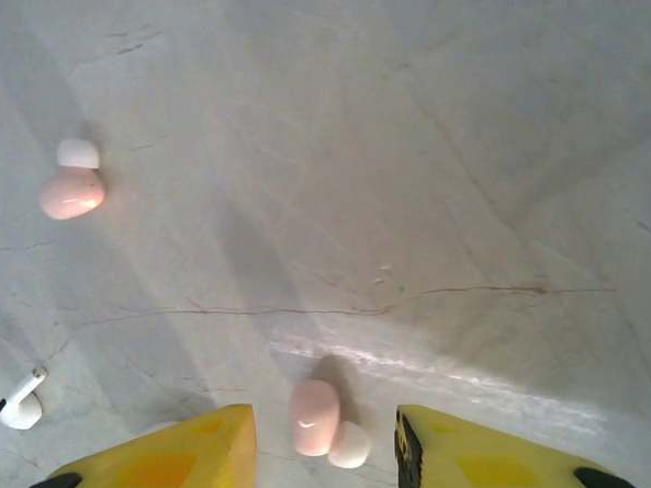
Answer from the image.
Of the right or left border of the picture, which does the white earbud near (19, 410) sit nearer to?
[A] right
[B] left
B
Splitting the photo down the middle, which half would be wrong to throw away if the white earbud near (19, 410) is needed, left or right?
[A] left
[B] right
A
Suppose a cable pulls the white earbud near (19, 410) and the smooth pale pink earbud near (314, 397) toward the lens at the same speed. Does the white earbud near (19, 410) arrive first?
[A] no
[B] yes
A
